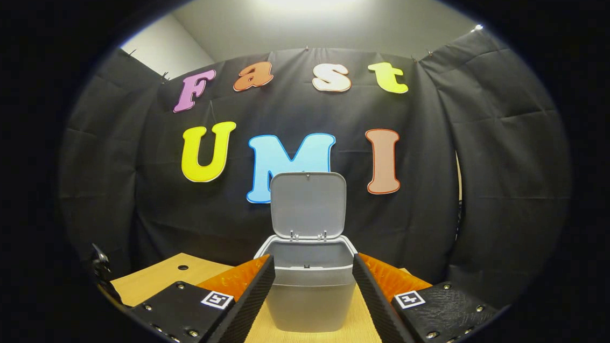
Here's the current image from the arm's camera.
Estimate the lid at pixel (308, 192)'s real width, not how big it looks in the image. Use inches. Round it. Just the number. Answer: 8
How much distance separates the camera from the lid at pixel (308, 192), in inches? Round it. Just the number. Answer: 17
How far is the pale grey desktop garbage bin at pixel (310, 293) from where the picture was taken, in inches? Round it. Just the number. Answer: 9
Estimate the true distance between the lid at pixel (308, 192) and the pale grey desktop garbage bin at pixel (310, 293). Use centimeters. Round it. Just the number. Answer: 26
